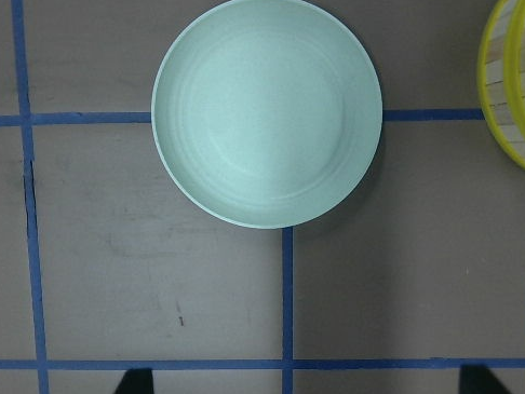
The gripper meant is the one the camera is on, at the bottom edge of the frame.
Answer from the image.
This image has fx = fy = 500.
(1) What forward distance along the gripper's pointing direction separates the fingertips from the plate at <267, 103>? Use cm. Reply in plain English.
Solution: Projected onto the approach axis, the distance from the fingertips to the plate at <267, 103> comes to 30.6 cm.
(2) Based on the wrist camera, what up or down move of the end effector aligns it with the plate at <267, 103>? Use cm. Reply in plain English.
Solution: In the wrist camera image, the vertical offset of the plate at <267, 103> from the gripper's pointing line is 11.3 cm up.
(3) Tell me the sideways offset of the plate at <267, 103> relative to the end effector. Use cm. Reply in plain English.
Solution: The lateral shift required before the jaws line up with the plate at <267, 103> is 1.0 cm left.
